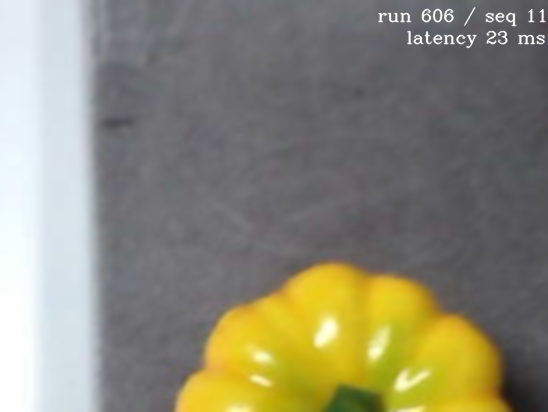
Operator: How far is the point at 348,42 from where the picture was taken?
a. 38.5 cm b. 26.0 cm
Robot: b
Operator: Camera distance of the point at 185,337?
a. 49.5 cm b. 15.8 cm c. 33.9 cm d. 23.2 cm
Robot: d
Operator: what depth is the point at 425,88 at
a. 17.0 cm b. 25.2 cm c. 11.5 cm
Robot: b
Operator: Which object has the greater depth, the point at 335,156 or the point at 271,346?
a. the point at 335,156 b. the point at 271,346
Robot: a
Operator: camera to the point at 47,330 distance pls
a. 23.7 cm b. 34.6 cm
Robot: a
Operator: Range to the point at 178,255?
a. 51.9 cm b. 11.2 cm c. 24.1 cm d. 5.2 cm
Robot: c
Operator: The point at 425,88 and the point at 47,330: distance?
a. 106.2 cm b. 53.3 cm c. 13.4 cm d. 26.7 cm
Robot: c
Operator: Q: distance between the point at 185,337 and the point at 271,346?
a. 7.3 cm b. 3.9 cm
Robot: a
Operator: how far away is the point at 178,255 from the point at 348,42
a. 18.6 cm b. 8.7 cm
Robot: b
